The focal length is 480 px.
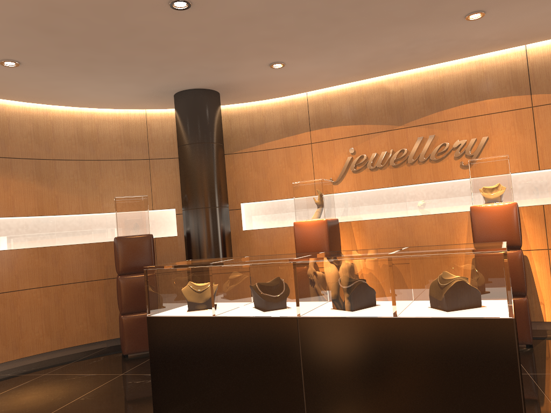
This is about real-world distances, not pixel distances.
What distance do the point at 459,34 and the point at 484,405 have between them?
388 centimetres

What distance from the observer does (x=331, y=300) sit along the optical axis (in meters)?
2.97

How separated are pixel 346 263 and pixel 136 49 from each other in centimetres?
318

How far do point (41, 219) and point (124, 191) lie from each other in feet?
3.74

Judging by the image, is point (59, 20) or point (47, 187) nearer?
point (59, 20)

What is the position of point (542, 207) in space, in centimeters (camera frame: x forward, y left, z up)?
(552, -309, -2)

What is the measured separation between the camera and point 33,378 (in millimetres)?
5309

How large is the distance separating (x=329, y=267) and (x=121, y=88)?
4.09 m

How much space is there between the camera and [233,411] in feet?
10.7

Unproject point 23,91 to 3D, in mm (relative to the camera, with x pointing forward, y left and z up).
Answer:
(5689, 3005, 1370)

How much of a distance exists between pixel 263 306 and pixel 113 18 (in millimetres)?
2730

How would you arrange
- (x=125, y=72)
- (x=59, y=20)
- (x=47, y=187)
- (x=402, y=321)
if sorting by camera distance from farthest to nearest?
1. (x=47, y=187)
2. (x=125, y=72)
3. (x=59, y=20)
4. (x=402, y=321)

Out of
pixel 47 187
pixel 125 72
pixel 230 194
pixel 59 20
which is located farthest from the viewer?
pixel 230 194

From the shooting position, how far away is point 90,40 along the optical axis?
442 centimetres

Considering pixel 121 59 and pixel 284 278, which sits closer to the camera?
pixel 284 278

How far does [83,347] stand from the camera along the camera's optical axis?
21.1 ft

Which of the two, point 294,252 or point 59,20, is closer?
point 59,20

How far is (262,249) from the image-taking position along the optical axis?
6.99 metres

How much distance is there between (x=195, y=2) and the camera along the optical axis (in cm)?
387

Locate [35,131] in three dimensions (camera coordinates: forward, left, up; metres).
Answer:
(6.25, 3.15, 0.98)

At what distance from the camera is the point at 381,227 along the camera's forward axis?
634 cm

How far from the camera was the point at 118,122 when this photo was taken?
686 centimetres

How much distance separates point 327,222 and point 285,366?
292 centimetres
